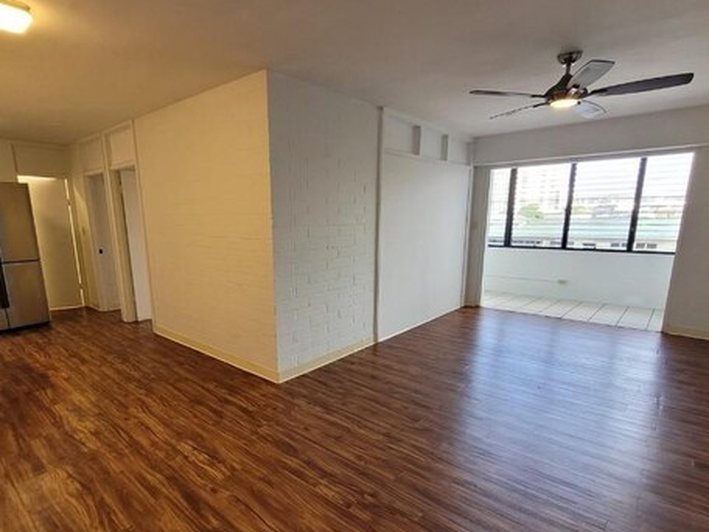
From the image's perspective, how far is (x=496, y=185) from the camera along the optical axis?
26.5 ft

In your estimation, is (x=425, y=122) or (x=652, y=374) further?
(x=425, y=122)

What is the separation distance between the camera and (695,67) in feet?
11.7

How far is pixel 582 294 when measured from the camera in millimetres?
7235

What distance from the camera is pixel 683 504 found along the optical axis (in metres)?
2.10

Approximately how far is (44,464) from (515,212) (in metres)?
8.01

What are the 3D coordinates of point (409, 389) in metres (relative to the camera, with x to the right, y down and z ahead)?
(0.47, 1.11, 3.41)

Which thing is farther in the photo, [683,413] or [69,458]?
[683,413]

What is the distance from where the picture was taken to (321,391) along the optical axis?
3.32m

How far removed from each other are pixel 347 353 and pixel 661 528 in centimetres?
283

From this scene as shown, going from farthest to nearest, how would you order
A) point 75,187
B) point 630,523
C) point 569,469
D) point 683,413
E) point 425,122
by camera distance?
point 75,187 → point 425,122 → point 683,413 → point 569,469 → point 630,523

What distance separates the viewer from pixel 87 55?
2820 mm

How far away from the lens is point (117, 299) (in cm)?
619

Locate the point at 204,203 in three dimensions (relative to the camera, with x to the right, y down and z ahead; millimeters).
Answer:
(-1524, -607, 3885)

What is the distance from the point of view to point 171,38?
8.57 ft

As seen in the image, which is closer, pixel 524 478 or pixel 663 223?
pixel 524 478

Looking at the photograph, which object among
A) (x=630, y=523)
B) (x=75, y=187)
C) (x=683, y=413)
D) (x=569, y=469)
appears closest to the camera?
(x=630, y=523)

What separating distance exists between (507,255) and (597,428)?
545 centimetres

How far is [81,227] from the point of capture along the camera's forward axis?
20.3ft

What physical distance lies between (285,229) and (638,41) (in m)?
2.80

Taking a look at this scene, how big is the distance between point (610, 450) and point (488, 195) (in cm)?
460

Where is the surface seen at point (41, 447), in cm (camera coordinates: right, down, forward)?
(-211, 122, 234)

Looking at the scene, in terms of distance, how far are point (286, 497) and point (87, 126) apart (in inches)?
204
